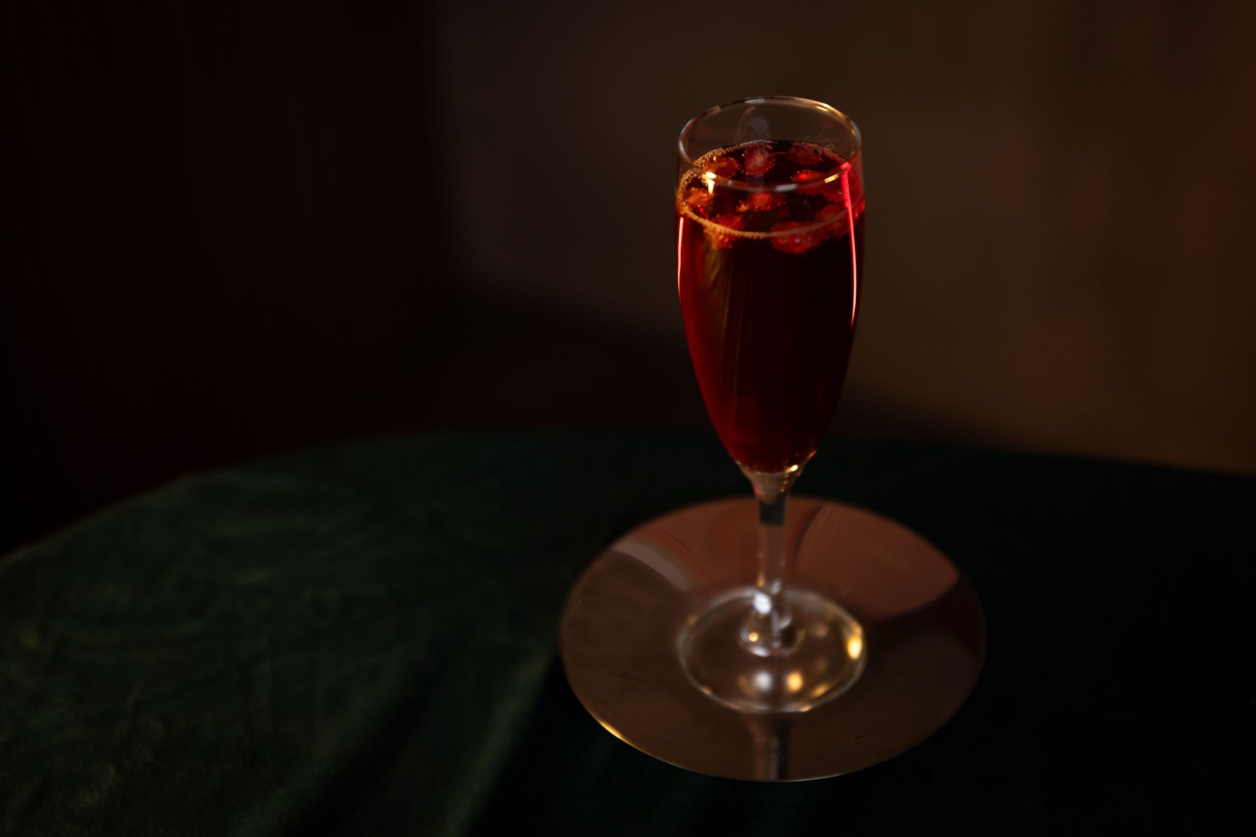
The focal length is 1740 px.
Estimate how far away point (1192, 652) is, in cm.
51.7
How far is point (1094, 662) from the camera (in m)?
0.52
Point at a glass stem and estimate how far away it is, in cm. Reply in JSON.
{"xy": [771, 569], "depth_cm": 53.4}
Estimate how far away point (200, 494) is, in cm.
61.7
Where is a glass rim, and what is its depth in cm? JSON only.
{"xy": [771, 186], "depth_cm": 45.7}
